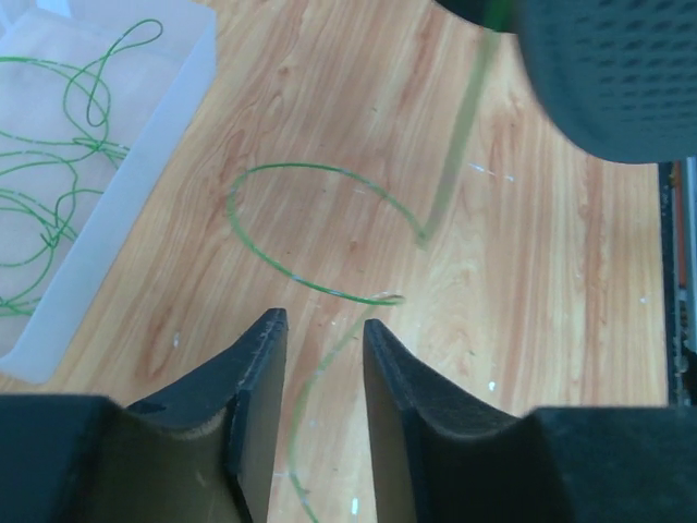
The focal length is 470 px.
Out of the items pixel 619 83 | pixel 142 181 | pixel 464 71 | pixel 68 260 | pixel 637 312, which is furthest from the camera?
pixel 464 71

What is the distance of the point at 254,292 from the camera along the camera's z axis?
1.069 feet

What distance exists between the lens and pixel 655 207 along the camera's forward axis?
44.8cm

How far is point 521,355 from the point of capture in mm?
351

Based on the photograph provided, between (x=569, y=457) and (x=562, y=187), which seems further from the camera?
(x=562, y=187)

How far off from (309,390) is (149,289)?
0.417 ft

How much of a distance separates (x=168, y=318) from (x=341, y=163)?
185 millimetres

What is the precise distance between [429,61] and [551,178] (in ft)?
0.540

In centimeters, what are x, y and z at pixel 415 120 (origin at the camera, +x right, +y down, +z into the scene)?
(6.0, -12.8, 43.1)

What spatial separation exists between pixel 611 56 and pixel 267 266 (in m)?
0.274

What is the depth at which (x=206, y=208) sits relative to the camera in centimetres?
34.7

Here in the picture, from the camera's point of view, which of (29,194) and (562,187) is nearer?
(29,194)

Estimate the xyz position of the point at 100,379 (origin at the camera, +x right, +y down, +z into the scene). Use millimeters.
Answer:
(-152, 73, 279)

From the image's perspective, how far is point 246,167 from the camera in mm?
370

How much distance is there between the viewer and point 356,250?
1.177ft

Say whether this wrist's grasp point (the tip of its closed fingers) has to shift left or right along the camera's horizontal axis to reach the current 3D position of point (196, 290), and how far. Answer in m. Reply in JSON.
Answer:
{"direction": "left", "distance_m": 0.096}

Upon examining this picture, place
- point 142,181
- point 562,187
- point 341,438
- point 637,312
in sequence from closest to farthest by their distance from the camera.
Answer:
point 341,438
point 142,181
point 637,312
point 562,187

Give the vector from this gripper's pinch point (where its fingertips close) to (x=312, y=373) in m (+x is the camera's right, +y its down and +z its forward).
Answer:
(-0.017, 0.054, 0.162)

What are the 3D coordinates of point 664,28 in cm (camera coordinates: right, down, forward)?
(5.8, -4.2, 8.8)

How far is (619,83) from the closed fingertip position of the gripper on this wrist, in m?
0.099

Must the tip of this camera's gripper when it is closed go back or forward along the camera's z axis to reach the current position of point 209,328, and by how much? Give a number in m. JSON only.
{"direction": "forward", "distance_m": 0.159}

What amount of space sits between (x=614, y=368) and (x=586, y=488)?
0.386 metres

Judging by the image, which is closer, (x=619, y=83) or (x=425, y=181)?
(x=619, y=83)

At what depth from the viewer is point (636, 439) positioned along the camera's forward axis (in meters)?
0.034

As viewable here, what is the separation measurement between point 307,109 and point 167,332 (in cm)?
22.5

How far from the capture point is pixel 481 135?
44.1cm

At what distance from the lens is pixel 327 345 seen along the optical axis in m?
0.321
